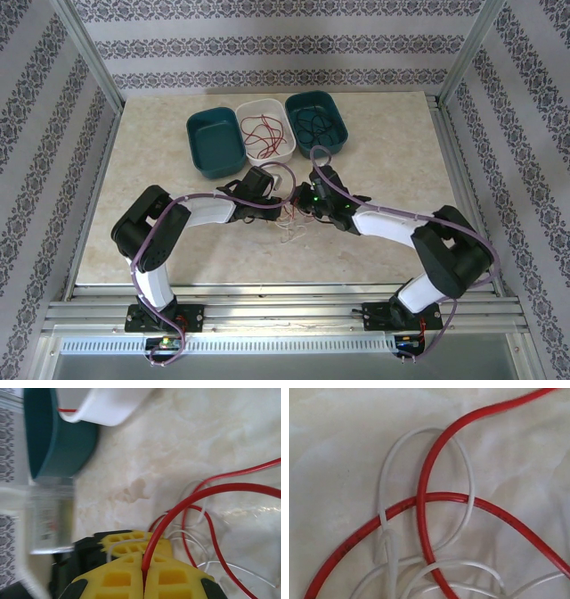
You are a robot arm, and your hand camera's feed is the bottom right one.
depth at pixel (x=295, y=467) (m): 0.087
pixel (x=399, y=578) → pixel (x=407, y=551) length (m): 0.010
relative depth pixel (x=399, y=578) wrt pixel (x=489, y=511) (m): -0.020
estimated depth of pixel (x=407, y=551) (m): 0.100
